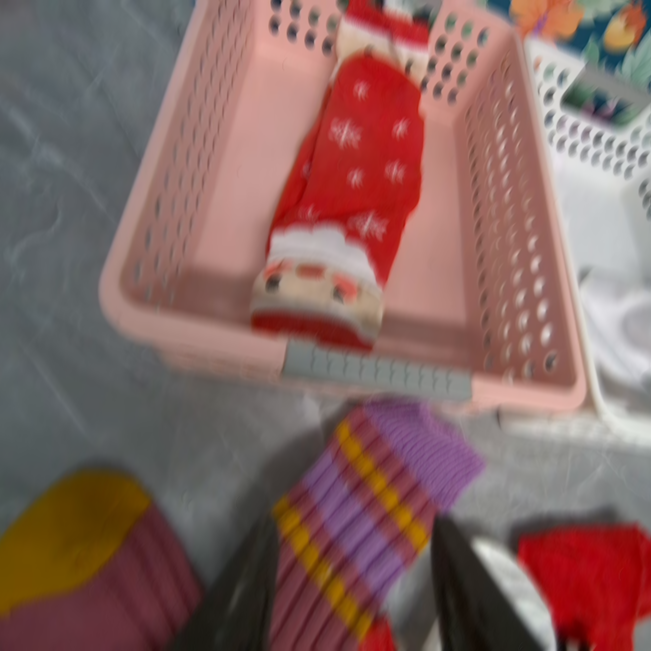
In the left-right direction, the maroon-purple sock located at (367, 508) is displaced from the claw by 0.003 m to the right.
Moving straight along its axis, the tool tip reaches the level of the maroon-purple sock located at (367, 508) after 0.072 m.
